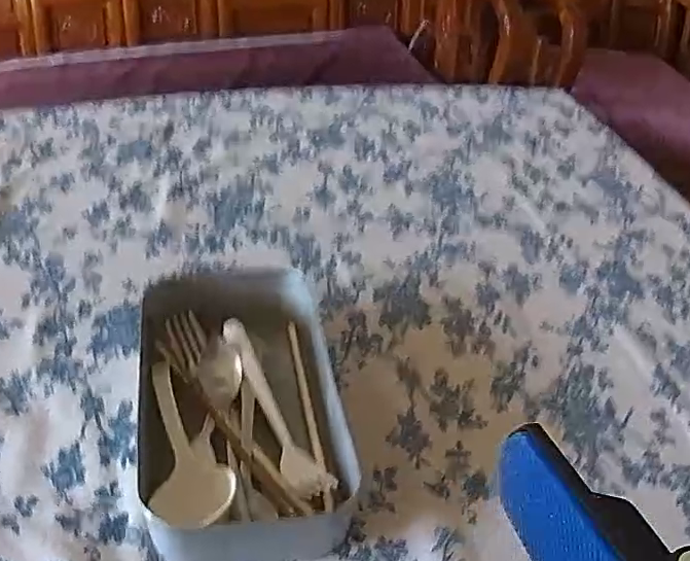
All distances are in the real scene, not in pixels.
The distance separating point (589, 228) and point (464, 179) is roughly 6.0 inches.
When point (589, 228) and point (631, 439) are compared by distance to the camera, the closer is point (631, 439).
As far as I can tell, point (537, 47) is 44.0 inches from the camera.
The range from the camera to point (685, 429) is 17.3 inches.
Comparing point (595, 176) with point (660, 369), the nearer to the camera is point (660, 369).
